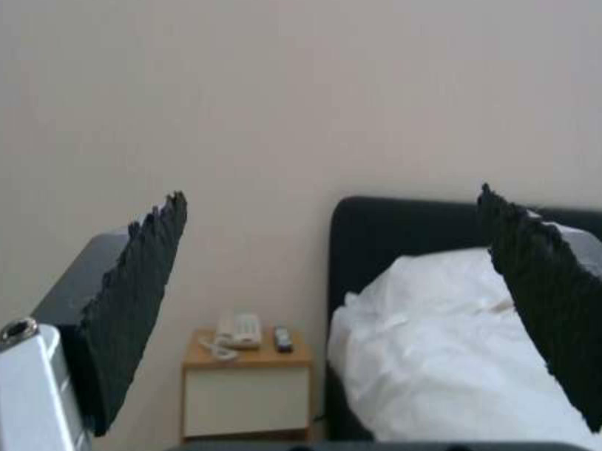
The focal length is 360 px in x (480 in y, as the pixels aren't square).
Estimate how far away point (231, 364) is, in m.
1.072
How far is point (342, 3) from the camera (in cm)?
146.9
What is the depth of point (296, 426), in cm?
110.5
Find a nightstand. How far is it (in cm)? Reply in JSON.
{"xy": [251, 397], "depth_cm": 108.0}
